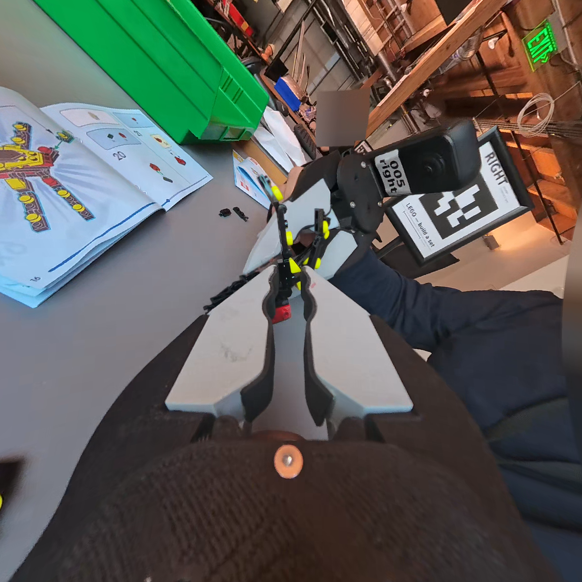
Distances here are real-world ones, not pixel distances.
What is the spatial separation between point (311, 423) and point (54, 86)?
1.145 ft

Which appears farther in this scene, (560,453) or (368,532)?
(560,453)

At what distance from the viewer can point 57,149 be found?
148 millimetres

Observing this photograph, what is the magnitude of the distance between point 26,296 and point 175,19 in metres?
0.289

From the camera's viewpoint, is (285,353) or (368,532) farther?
(285,353)

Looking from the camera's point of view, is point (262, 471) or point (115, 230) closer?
point (262, 471)

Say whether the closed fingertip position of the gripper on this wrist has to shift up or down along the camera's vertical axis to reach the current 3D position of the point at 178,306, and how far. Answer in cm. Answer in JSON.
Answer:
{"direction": "down", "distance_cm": 2.6}

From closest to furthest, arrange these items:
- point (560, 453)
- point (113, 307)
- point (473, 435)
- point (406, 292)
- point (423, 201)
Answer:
point (473, 435), point (113, 307), point (560, 453), point (406, 292), point (423, 201)

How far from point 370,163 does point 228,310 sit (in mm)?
209

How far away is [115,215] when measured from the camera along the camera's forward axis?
15.3 cm

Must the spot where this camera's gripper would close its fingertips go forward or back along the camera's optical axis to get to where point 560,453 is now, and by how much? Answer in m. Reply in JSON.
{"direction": "forward", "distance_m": 0.063}

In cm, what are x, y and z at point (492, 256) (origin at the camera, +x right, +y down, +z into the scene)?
(357.2, -60.5, 433.0)

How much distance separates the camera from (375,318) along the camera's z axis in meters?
0.093

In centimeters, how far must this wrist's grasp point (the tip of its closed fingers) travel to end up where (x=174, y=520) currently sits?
12.5

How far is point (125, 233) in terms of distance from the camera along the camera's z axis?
15.5 cm

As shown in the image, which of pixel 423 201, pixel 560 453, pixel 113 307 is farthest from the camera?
pixel 423 201

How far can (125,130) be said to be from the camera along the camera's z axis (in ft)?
0.768

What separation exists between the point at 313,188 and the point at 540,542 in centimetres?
32.4

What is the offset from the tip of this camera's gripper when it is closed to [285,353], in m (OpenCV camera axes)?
(-0.004, 0.072, 0.071)

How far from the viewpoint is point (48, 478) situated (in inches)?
3.41

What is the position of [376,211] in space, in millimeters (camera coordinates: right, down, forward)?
(83, -77, 237)

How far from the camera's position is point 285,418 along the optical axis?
7.09 inches

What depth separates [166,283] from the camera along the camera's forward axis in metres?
0.171

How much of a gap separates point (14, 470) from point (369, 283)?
0.391 meters

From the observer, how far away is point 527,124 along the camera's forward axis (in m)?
3.275

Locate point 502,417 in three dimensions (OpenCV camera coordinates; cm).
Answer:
(22.6, 13.5, 26.1)

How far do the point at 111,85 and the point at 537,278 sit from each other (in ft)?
11.355
